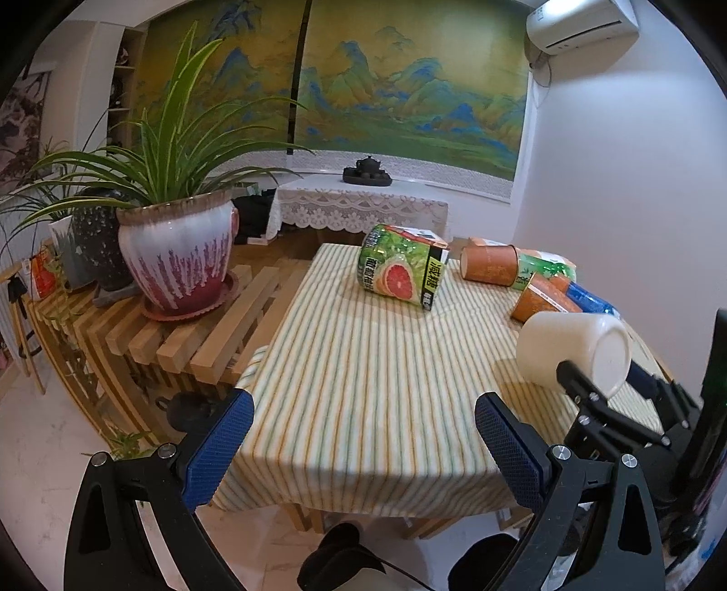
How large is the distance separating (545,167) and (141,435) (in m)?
2.141

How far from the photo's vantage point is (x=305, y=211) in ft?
3.596

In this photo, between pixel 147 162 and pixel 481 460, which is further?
pixel 147 162

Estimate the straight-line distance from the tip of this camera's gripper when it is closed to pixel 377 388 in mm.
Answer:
100

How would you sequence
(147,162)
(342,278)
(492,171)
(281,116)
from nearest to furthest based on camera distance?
(147,162) → (342,278) → (281,116) → (492,171)

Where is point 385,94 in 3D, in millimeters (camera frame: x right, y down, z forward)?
(123, -1311, 1341)

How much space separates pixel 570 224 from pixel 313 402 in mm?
1547

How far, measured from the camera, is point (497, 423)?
0.090 meters

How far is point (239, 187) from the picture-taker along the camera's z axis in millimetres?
1529

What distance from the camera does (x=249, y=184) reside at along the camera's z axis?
156.2 cm

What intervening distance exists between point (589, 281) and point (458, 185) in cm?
102.7

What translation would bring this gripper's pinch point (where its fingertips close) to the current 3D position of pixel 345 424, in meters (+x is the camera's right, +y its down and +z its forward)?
(-0.014, 0.049, 0.061)

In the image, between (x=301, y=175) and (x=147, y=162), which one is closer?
(x=147, y=162)

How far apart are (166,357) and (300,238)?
1.233 m

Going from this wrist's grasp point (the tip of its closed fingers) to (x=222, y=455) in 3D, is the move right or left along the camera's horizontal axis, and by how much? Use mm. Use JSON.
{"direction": "left", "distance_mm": 49}

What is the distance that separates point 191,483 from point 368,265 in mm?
283

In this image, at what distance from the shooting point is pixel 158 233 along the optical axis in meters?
0.217

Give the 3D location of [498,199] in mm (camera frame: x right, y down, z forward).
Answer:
(913, -749, 1651)

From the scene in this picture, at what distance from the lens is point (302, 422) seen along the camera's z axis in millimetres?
188

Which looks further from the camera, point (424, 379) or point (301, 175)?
point (301, 175)

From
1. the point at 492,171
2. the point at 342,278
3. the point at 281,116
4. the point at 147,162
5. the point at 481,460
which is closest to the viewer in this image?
the point at 481,460

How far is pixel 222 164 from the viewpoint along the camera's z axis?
156.8 cm

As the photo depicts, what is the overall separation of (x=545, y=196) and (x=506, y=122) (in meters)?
0.559

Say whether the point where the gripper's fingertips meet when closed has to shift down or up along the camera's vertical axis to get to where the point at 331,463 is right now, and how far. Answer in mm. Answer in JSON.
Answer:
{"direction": "down", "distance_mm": 66}

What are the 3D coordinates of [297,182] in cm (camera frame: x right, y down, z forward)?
(-31.8, -59.8, 119.6)

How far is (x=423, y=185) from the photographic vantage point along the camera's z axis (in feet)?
4.934

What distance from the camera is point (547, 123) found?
1.189 metres
